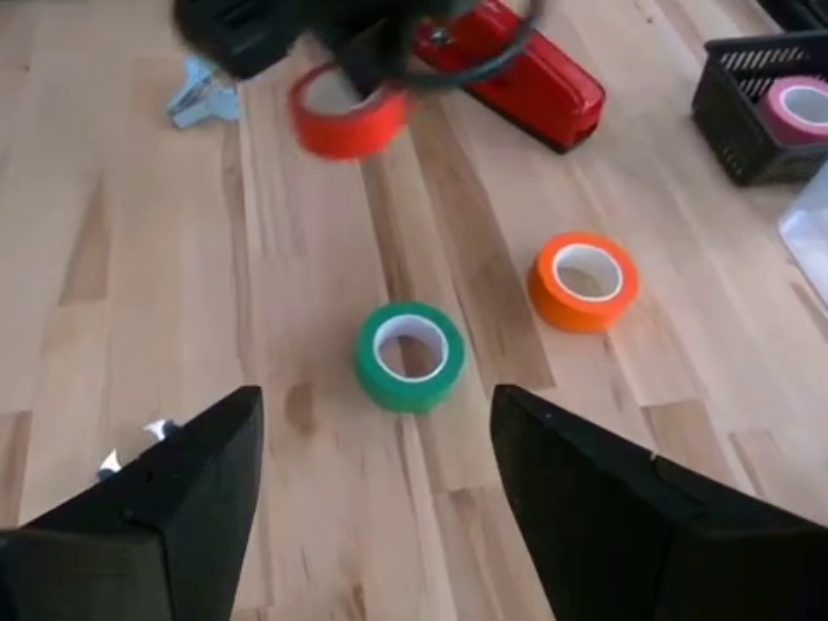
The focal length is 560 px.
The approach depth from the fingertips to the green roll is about 0.213 m.
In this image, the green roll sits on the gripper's right.
